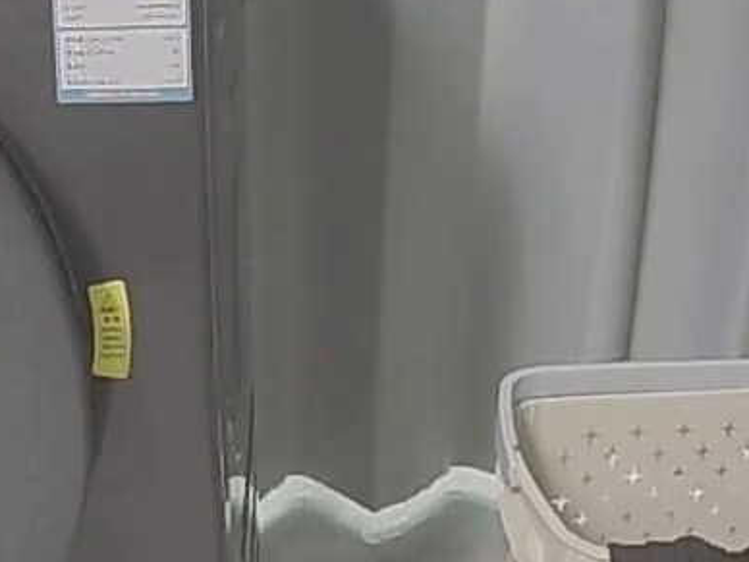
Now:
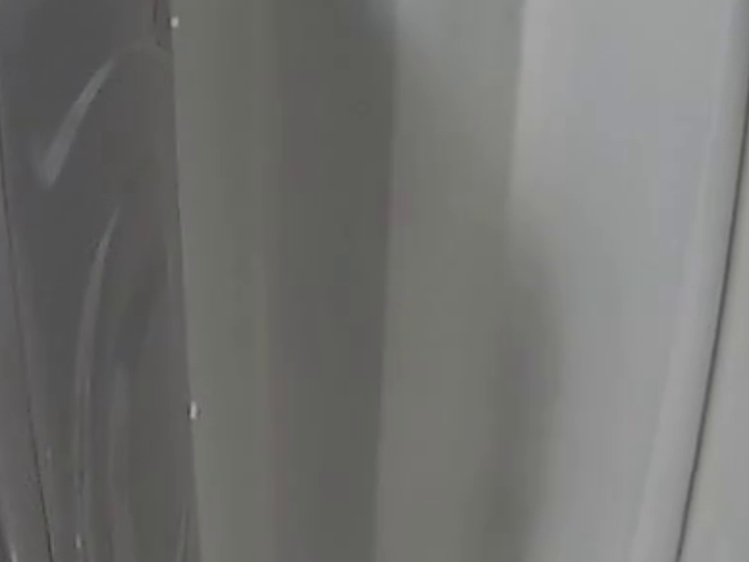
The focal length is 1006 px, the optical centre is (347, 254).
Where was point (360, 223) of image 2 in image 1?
[367, 141]
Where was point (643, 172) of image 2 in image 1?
[576, 108]
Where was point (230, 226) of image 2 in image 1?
[272, 146]
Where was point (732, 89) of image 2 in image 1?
[639, 45]
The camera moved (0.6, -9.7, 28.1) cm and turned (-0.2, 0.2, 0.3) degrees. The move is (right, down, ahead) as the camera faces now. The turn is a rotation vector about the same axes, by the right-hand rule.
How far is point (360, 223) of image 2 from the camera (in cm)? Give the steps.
Match in image 1: (367, 141)
Lens distortion: small
Corrected for the turn = (367, 141) rotated by (0.2, -0.2, -0.3) degrees = (363, 137)
Shift in y = 137 - 223 = -86 px
Pixels from centre = 137 - 254 = -117 px
Depth = (focal length * move down - pixels from centre * move ahead) / shift = (1006 * (-9.7) - (-117) * 28.1) / (-86) = (-9758.2 - (-3287.7)) / (-86) = -6470.5 / (-86) = 75.2 cm
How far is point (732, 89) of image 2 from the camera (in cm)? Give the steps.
Match in image 1: (639, 45)
Lens distortion: too large to triangulate
Depth by eye: about 71.9 cm
